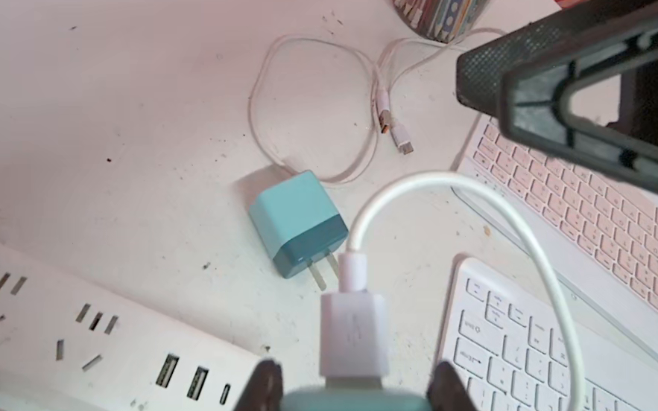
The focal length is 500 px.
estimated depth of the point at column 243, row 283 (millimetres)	288
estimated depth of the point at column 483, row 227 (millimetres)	368
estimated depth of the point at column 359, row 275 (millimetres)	98
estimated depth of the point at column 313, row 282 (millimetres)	303
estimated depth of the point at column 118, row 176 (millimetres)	285
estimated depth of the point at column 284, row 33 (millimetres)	373
